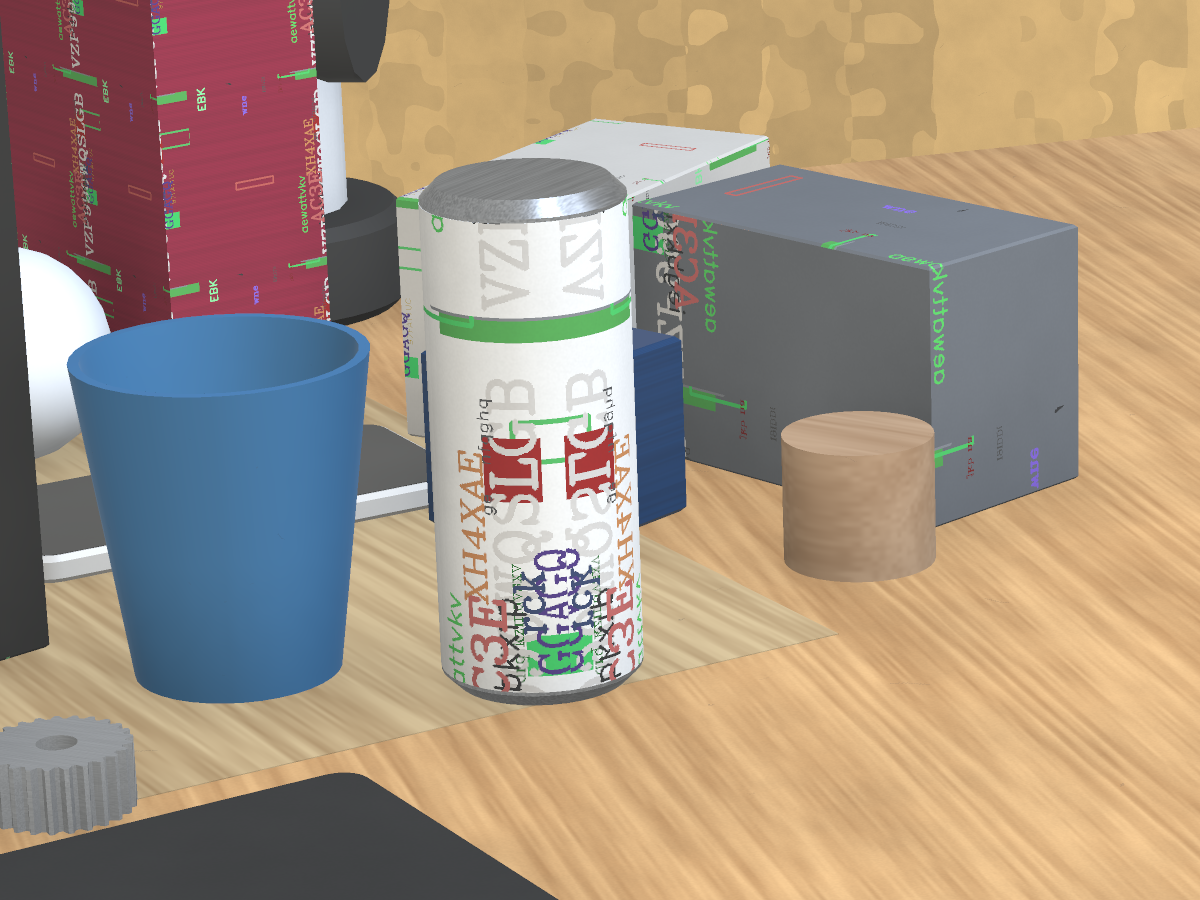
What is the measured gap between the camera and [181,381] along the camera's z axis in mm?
1154

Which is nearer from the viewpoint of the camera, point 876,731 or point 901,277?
point 876,731

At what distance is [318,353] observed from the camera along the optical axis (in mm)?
1146

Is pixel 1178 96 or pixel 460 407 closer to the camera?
pixel 460 407

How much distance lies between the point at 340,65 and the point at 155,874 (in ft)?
1.695

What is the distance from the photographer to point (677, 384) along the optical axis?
4.087 ft

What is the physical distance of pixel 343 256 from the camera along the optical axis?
145.7cm

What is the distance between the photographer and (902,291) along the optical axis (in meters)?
1.222

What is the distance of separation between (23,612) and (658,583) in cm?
17.6

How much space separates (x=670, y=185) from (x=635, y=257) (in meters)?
0.037

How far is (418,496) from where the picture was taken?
4.154 feet

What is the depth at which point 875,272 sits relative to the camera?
1229mm

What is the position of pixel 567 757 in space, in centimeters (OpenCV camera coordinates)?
(-0.8, 7.7, 107.4)

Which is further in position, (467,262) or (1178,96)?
(1178,96)

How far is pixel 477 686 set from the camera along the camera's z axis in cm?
110.9

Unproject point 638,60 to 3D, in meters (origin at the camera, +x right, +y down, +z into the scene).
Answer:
(0.038, -0.385, 4.253)

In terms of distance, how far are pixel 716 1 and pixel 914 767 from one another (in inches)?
125.97

